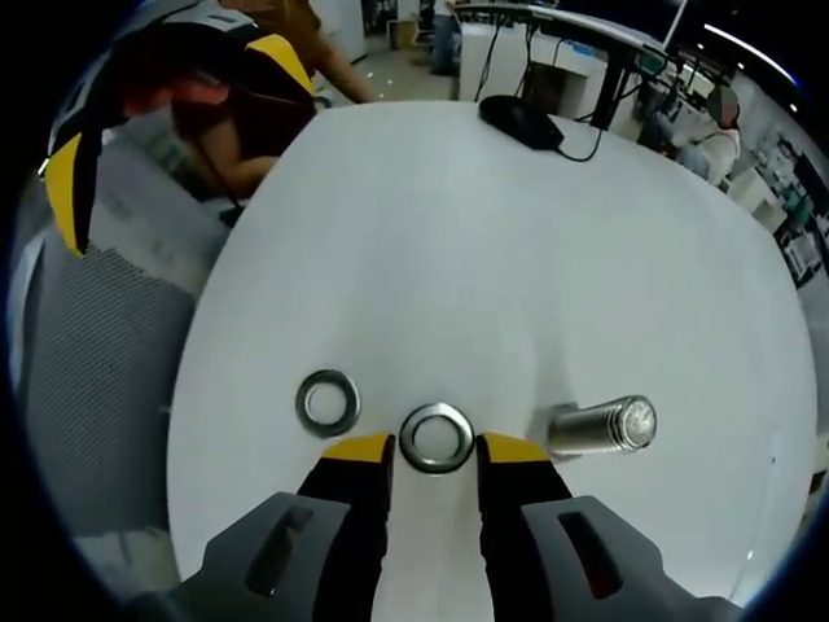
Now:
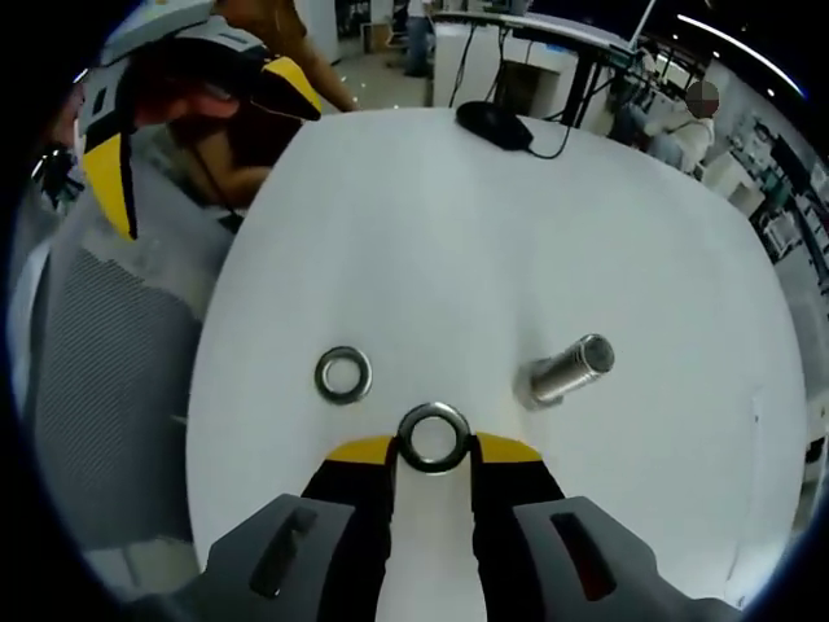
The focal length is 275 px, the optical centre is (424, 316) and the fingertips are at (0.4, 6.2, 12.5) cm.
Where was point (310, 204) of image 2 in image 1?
[312, 199]
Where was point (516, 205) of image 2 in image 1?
[544, 211]
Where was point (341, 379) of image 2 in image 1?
[325, 407]
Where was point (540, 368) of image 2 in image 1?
[564, 416]
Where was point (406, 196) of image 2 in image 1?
[419, 194]
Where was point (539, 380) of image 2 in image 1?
[560, 428]
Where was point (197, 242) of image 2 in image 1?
[195, 236]
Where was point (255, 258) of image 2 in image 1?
[249, 257]
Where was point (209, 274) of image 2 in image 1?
[204, 269]
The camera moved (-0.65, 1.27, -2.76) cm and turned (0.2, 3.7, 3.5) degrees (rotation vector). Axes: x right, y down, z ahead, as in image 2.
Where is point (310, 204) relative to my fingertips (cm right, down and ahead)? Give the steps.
Match in image 1: (312, 199)
Lens distortion: large, but it has little effect on this depth
With the camera's turn undone = (312, 199) rotated by (-0.2, -3.7, -3.5) degrees = (284, 204)
Disparity in x = 284 − 310 = -26 px
Pixels from centre = 284 − 424 = -140 px
Depth = (focal length × move right − pixels from centre × move ahead) ÷ disparity = (275 × (-0.65) − (-140) × (-2.76)) ÷ (-26) = (-178.75 − 386.4) ÷ (-26) = -565.15 ÷ (-26) = 21.7 cm
Right of the camera ≈ -10.3 cm
Down from the camera ≈ -10.1 cm
Offset = (right, down, depth) − fingertips = (-10.3, -10.1, 21.7) − (0.4, 6.2, 12.5) = (-10.7, -16.3, 9.2) cm
Would the fingertips close on that exact spot? no
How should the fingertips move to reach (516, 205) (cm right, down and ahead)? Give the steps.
Match in image 1: (544, 211)
Lens distortion: too large to triangulate
Depth ≈ 22.5 cm
Right of the camera ≈ 8.3 cm
Down from the camera ≈ -10.1 cm
Offset = (right, down, depth) − fingertips = (8.3, -10.1, 22.5) − (0.4, 6.2, 12.5) = (7.9, -16.3, 10.0) cm
Would the fingertips close on that exact spot? no
